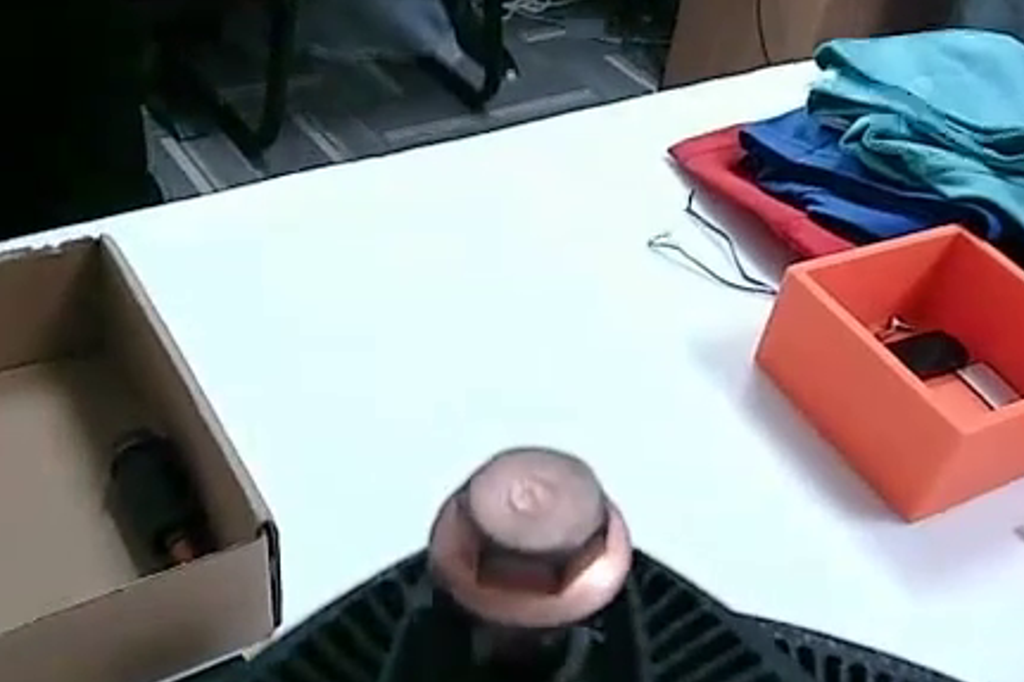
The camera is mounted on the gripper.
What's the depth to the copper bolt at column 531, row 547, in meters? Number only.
0.117
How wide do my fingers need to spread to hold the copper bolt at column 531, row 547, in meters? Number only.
0.021
